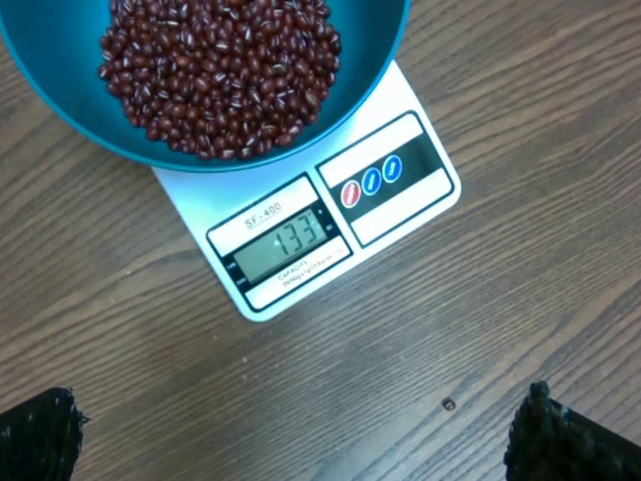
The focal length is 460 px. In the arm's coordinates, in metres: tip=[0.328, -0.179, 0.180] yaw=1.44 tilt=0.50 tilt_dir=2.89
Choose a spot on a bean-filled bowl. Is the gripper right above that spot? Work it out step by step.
Bean-filled bowl: pixel (204, 85)
Going straight down, the gripper lands at: (282, 323)
Gap right in the picture ≈ -0.040 m
Gap up in the picture ≈ 0.120 m
Picture right, in the arm's axes = (cos(yaw), sin(yaw)) = (cos(1.44), sin(1.44)) = (0.130, 0.991)
Picture up, in the arm's axes = (-sin(yaw), cos(yaw)) = (-0.991, 0.130)
Move = gap right * picture right + gap up * picture up = -0.040 * (0.130, 0.991) + 0.120 * (-0.991, 0.130) = (-0.124, -0.024) m
New position = tip + move = (0.328, -0.179) + (-0.124, -0.024) = (0.204, -0.203) m
Distance to move = sqrt((-0.124)^2 + (-0.024)^2) = 0.126 m
Lined up (within 0.02 m)? 0.126 >= 0.02, so no
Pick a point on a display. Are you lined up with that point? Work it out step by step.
Display: pixel (300, 234)
Going straight down, the gripper lands at: (282, 323)
Gap right in the picture ≈ 0.009 m
Gap up in the picture ≈ 0.053 m
Picture right, in the arm's axes = (cos(yaw), sin(yaw)) = (cos(1.44), sin(1.44)) = (0.130, 0.991)
Picture up, in the arm's axes = (-sin(yaw), cos(yaw)) = (-0.991, 0.130)
Move = gap right * picture right + gap up * picture up = 0.009 * (0.130, 0.991) + 0.053 * (-0.991, 0.130) = (-0.051, 0.016) m
New position = tip + move = (0.328, -0.179) + (-0.051, 0.016) = (0.277, -0.163) m
Distance to move = sqrt((-0.051)^2 + 0.016^2) = 0.053 m
Lined up (within 0.02 m)? 0.053 >= 0.02, so no
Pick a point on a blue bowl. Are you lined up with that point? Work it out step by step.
Blue bowl: pixel (51, 28)
Going straight down, the gripper lands at: (282, 323)
Gap right in the picture ≈ -0.107 m
Gap up in the picture ≈ 0.139 m
Picture right, in the arm's axes = (cos(yaw), sin(yaw)) = (cos(1.44), sin(1.44)) = (0.130, 0.991)
Picture up, in the arm's axes = (-sin(yaw), cos(yaw)) = (-0.991, 0.130)
Move = gap right * picture right + gap up * picture up = -0.107 * (0.130, 0.991) + 0.139 * (-0.991, 0.130) = (-0.152, -0.088) m
New position = tip + move = (0.328, -0.179) + (-0.152, -0.088) = (0.176, -0.267) m
Distance to move = sqrt((-0.152)^2 + (-0.088)^2) = 0.176 m
Lined up (within 0.02 m)? 0.176 >= 0.02, so no
